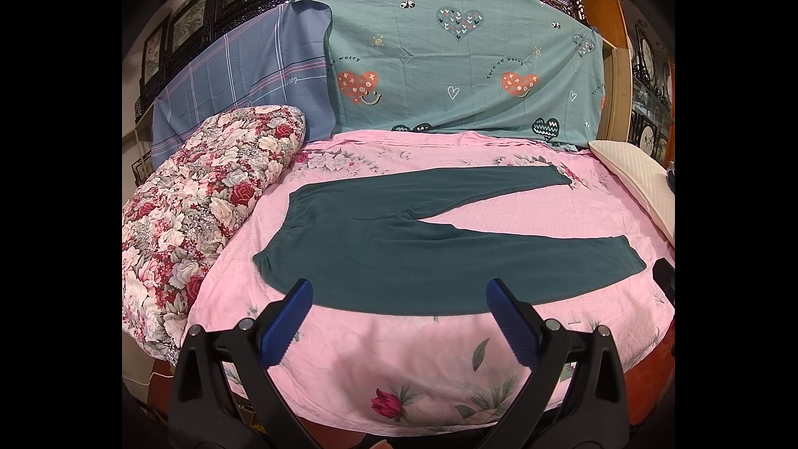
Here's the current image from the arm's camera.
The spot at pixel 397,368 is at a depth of 6.8 inches.
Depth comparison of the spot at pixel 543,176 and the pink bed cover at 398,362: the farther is the spot at pixel 543,176.
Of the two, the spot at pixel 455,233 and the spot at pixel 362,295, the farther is the spot at pixel 455,233.
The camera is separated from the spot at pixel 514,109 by 25.7 inches.
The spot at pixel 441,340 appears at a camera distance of 7.7 inches.
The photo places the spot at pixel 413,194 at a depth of 16.9 inches.
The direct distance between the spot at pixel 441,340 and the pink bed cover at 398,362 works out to 2.0 inches.
